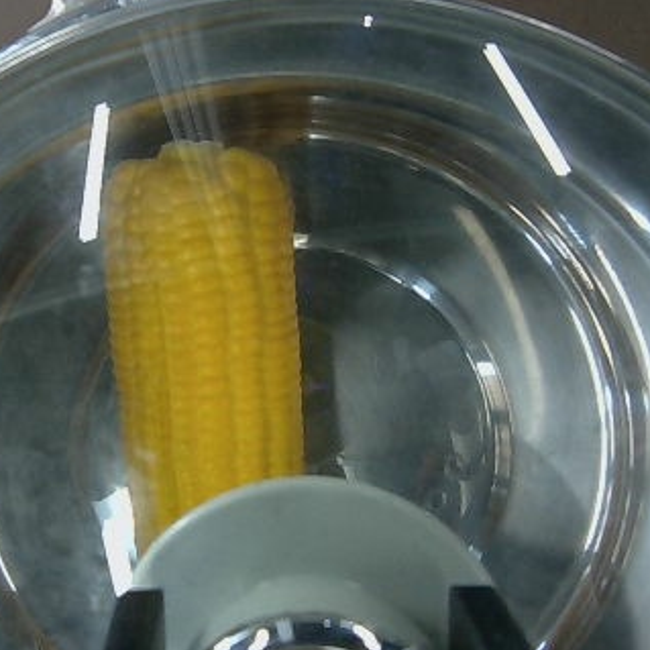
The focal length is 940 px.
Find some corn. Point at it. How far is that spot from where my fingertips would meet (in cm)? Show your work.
Where the fingertips would meet: at (306, 639), depth ≈ 16.0 cm
Corn: at (200, 214), depth ≈ 22.4 cm
Forward = object depth - fingertip depth = 22.4 - 16.0 = 6.4 cm
Right of the fingertips ≈ -2.1 cm
Down from the fingertips ≈ -7.7 cm
Total distance = sqrt(forward^2 + right^2 + down^2) = sqrt(6.4^2 + (-2.1)^2 + (-7.7)^2) = 10.2 cm
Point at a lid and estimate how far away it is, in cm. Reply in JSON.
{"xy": [581, 337], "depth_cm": 23.2}
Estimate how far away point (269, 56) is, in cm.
18.8
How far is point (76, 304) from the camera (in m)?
0.250
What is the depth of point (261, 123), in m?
0.215
